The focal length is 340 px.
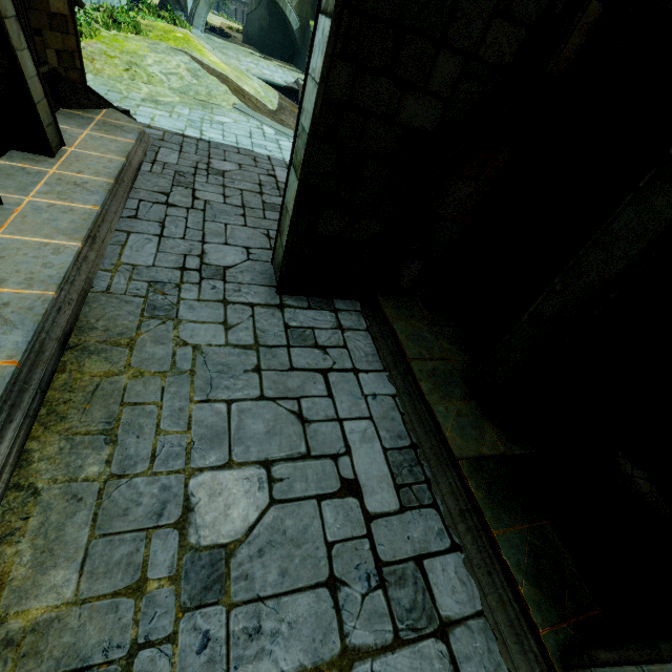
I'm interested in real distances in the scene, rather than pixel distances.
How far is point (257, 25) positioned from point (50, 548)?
3643 cm

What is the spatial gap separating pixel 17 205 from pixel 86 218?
908mm

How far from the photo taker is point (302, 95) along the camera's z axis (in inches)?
180

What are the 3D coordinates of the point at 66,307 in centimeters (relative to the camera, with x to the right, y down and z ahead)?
(-342, -37, 427)

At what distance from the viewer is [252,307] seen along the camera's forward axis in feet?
17.6

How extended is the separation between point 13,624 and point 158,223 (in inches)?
228

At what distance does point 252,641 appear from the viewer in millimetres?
2645

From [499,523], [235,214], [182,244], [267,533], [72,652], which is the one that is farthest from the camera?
[235,214]

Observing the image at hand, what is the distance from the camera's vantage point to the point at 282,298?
5754mm

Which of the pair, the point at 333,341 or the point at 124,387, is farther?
the point at 333,341

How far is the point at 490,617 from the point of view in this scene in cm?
321

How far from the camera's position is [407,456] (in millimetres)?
4238

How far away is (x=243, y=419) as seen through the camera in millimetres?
3951

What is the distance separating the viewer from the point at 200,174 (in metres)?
8.24

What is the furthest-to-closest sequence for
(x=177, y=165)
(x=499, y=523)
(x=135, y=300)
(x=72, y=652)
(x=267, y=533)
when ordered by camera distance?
(x=177, y=165) → (x=135, y=300) → (x=499, y=523) → (x=267, y=533) → (x=72, y=652)

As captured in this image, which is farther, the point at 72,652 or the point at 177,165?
the point at 177,165

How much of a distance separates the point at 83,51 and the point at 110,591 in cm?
1669

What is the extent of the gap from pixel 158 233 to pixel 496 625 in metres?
7.18

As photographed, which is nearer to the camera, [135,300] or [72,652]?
[72,652]

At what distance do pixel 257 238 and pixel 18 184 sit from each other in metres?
3.85

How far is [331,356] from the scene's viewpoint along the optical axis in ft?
16.7

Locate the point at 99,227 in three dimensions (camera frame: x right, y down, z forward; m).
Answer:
(-3.85, -1.77, 5.47)

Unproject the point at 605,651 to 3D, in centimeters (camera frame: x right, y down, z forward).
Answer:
(209, 244, 260)
